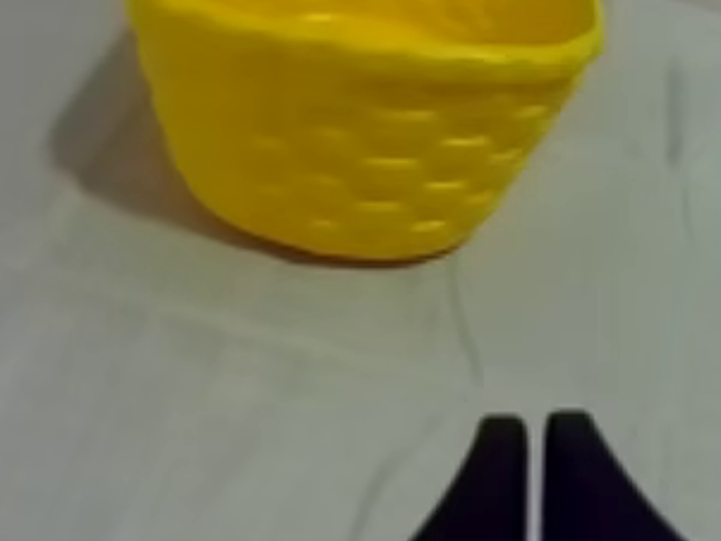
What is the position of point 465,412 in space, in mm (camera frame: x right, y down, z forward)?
(40, 54, 351)

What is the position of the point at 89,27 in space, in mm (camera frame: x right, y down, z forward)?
(-166, -144, 528)

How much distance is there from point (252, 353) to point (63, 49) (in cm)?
25.5

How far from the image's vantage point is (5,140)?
1.458 feet

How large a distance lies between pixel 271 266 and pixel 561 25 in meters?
0.17

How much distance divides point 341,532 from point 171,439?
2.80 inches

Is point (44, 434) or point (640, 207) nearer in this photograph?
point (44, 434)

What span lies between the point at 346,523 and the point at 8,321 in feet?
0.53

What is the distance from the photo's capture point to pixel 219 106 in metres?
0.35

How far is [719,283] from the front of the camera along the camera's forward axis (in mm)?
419

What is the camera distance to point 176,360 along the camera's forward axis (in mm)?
355

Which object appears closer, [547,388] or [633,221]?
[547,388]

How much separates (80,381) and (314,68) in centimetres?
14.7

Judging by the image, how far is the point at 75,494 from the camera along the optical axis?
1.003 feet

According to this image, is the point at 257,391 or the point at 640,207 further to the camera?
the point at 640,207

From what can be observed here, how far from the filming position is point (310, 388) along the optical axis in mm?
353

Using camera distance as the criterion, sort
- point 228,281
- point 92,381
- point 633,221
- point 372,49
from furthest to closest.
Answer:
point 633,221, point 228,281, point 92,381, point 372,49

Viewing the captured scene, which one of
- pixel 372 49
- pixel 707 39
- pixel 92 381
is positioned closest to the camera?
pixel 372 49

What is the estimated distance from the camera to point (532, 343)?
0.38 metres

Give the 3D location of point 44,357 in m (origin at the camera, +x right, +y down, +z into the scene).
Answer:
(-0.125, 0.033, 0.349)

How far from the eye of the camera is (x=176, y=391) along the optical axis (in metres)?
0.34

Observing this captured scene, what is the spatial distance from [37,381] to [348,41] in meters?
0.17

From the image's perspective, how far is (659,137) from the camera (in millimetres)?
502
